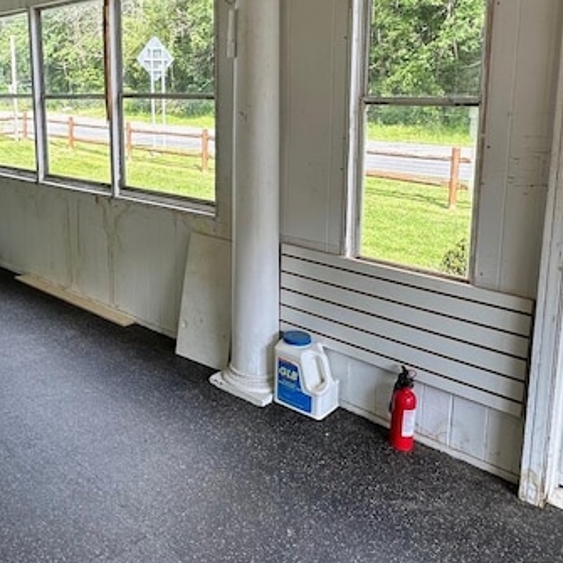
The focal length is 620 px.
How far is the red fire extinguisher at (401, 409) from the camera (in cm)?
245.1
